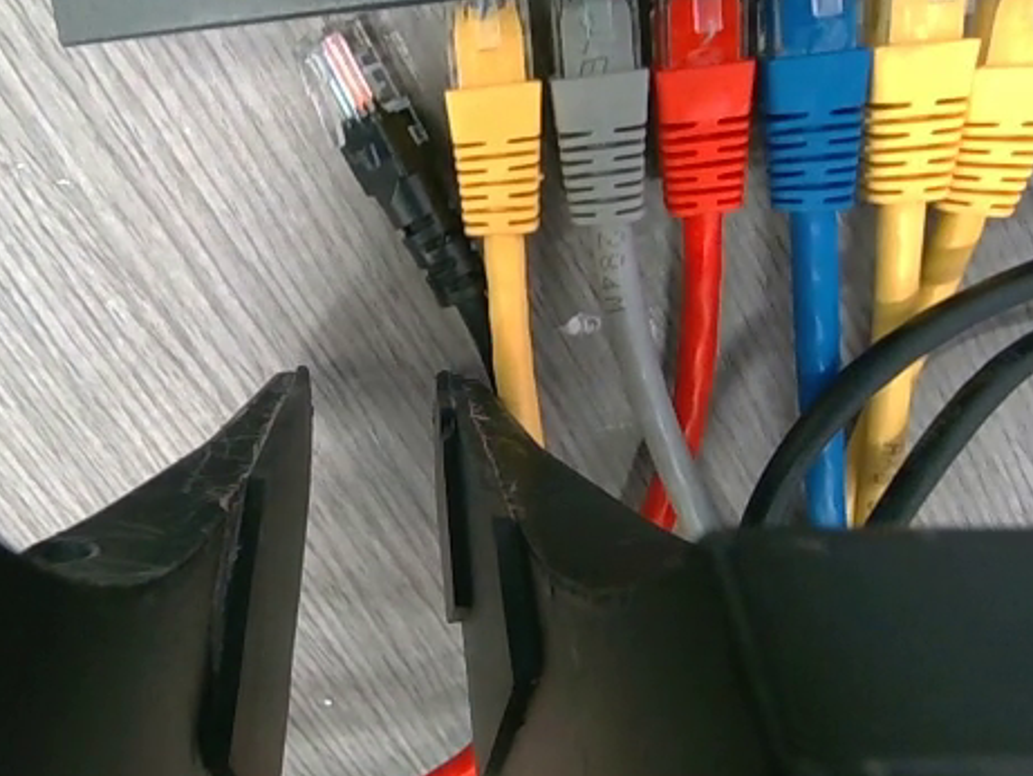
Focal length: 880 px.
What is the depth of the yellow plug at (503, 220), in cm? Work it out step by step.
Real size ≈ 1.1 cm
Opposite edges: (465, 221), (539, 220)
Apparent size = √((539 - 465)² + (221 - 220)²) = 74 px
Depth = focal length × real size / apparent size = 880 × 1.1 / 74 = 13.1 cm
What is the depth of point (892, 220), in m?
0.123
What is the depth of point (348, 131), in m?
0.136
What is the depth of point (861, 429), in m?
0.138
